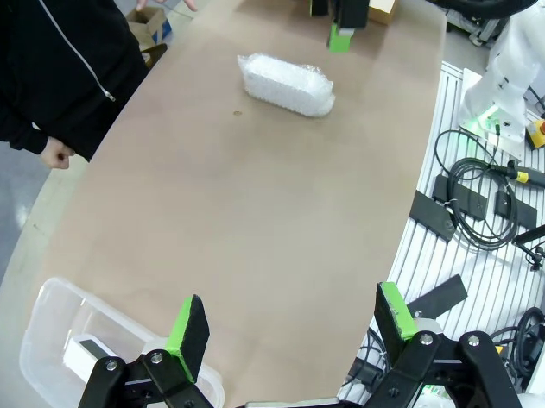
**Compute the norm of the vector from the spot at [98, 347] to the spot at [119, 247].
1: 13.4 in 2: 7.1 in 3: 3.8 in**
2

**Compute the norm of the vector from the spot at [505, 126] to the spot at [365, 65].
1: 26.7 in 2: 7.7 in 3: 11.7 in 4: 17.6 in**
4

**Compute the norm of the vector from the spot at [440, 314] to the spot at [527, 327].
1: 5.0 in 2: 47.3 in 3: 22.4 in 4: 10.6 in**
4

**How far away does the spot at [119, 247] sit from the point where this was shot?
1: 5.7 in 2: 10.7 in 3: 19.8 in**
3

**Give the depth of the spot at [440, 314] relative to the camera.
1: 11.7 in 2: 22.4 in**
2

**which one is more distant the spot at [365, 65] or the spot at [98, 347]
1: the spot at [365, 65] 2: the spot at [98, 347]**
1

